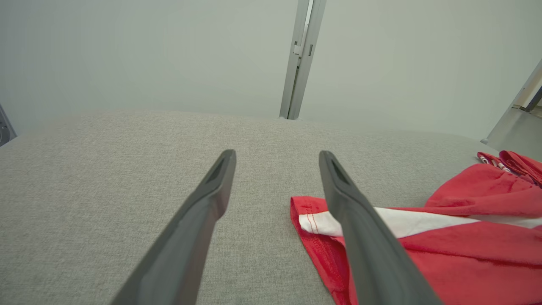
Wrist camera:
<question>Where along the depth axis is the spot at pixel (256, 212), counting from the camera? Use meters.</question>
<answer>About 0.229 m.</answer>
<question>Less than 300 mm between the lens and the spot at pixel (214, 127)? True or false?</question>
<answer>False.</answer>
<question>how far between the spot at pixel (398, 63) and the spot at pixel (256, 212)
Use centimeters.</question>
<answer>About 77.0 cm.</answer>
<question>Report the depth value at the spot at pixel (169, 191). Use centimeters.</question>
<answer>About 23.6 cm.</answer>
